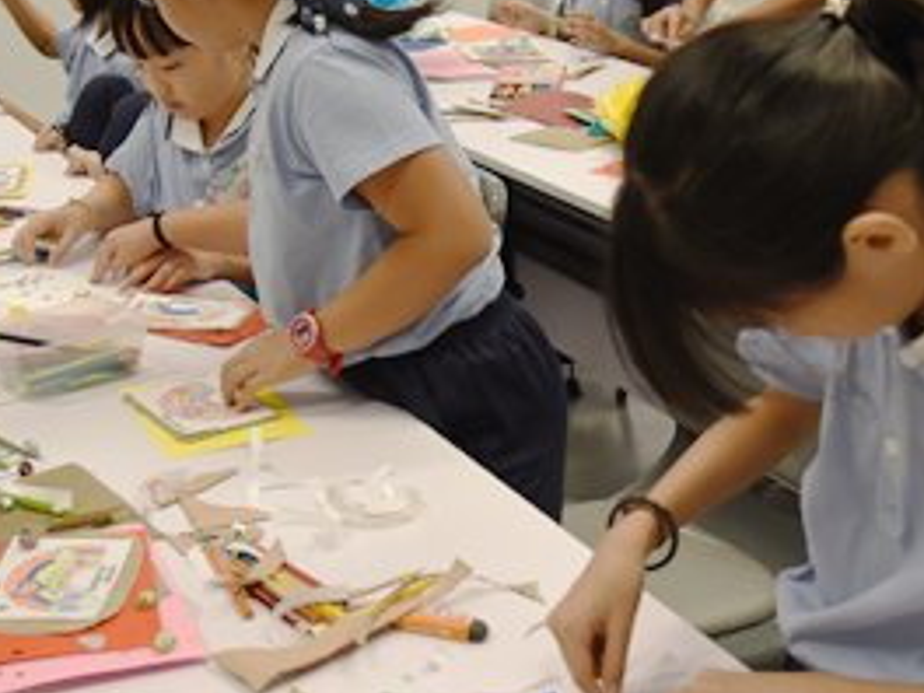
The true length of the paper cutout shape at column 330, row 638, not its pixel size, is 0.18 m.
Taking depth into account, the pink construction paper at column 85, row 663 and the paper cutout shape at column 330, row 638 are 0.18 m apart.
